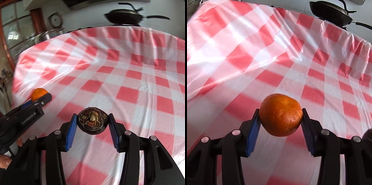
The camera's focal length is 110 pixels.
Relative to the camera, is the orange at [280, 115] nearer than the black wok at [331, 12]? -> yes
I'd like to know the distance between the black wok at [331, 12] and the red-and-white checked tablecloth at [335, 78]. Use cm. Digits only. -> 41.9
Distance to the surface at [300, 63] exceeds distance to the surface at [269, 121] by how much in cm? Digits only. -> 27.6
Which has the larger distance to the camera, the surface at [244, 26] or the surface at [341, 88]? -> surface at [341, 88]
